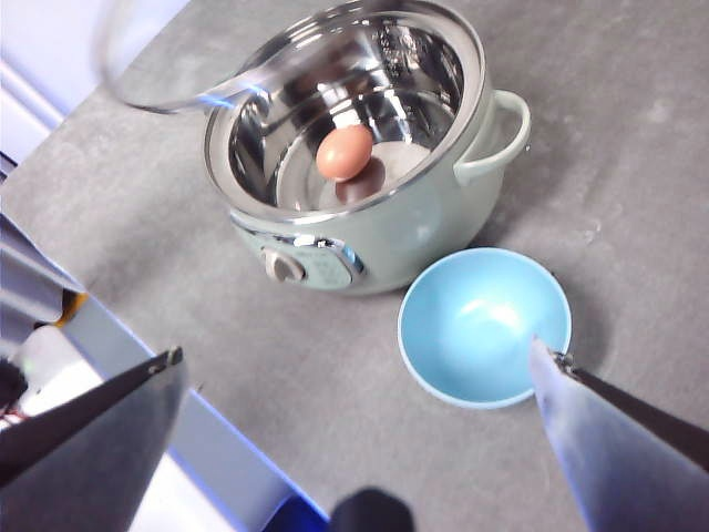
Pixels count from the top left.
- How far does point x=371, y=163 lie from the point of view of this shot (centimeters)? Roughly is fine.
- Roughly 47 cm.
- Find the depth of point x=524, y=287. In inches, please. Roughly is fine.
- Roughly 15 in.
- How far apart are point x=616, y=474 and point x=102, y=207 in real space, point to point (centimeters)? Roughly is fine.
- Roughly 68 cm.
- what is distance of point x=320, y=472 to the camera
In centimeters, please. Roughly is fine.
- Roughly 39 cm.
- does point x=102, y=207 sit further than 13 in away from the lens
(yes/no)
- Yes.
